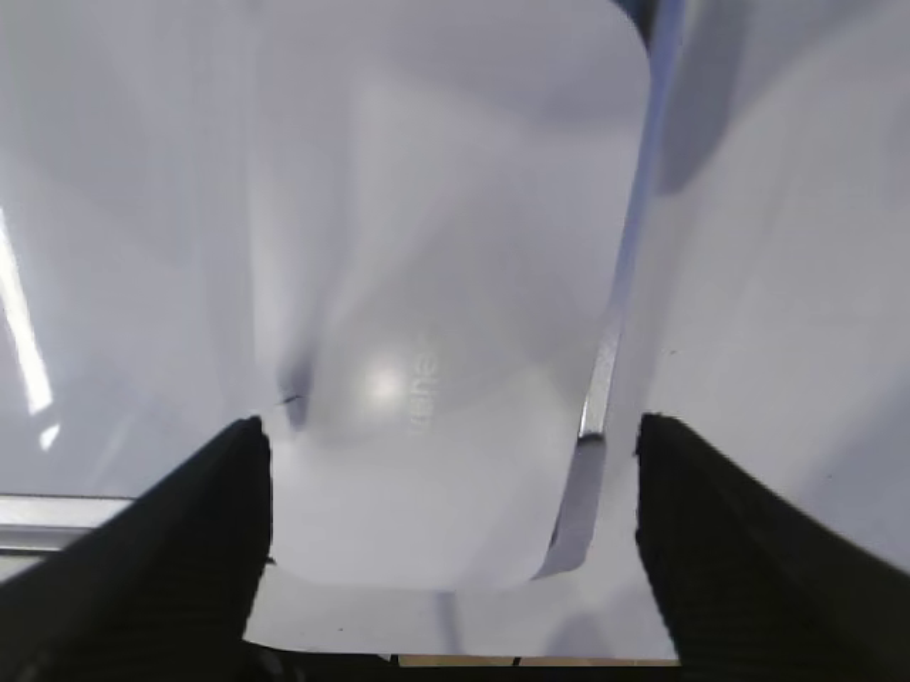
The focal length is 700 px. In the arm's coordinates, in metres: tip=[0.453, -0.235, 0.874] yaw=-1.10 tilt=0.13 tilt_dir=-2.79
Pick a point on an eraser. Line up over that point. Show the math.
Eraser: at (455, 284)
Going straight down, the gripper lands at: (451, 407)
Offset right in the picture: about 0.001 m
Offset up in the picture: about 0.026 m
Picture right, in the arm's axes = (cos(yaw), sin(yaw)) = (cos(-1.10), sin(-1.10)) = (0.454, -0.891)
Picture up, in the arm's axes = (-sin(yaw), cos(yaw)) = (0.891, 0.454)
Move = offset right * picture right + offset up * picture up = 0.001 * (0.454, -0.891) + 0.026 * (0.891, 0.454) = (0.024, 0.011) m
New position = tip + move = (0.453, -0.235) + (0.024, 0.011) = (0.477, -0.224) m
Distance to move = sqrt(0.024^2 + 0.011^2) = 0.026 m
Lined up already (within 0.02 m)? 0.026 >= 0.02, so no
